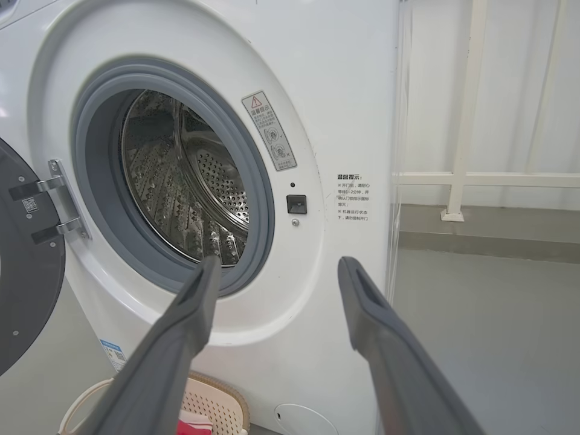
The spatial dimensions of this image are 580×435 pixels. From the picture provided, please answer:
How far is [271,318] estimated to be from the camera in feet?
1.31

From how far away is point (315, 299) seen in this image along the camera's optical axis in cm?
33.9

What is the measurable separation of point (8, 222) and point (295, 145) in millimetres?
423

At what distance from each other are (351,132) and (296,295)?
0.21m

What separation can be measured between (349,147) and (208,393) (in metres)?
0.46

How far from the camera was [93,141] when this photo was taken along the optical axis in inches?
15.88

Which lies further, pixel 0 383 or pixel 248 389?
pixel 0 383

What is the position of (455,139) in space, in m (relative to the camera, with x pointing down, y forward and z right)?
(-0.243, 0.940, 0.514)

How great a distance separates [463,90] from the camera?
0.88 metres

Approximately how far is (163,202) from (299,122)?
49.9cm

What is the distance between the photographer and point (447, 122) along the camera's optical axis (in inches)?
36.54

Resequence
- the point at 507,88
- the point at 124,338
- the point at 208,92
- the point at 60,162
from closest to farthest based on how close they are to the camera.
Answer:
1. the point at 208,92
2. the point at 60,162
3. the point at 124,338
4. the point at 507,88

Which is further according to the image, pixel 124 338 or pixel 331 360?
pixel 124 338

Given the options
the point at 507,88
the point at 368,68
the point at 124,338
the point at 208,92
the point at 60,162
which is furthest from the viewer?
the point at 507,88

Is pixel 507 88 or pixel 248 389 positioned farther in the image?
pixel 507 88

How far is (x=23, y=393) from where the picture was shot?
0.62 meters

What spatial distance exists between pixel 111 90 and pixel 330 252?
0.32 meters

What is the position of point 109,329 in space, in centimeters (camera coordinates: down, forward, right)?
(22.3, 55.3, -35.7)

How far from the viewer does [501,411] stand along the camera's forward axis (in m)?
0.52

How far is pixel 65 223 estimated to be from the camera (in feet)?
1.46

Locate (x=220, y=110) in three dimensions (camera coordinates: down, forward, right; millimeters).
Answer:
(-111, 301, -72)

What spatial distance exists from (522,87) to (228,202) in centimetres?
87.9

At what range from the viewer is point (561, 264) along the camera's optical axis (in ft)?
2.84
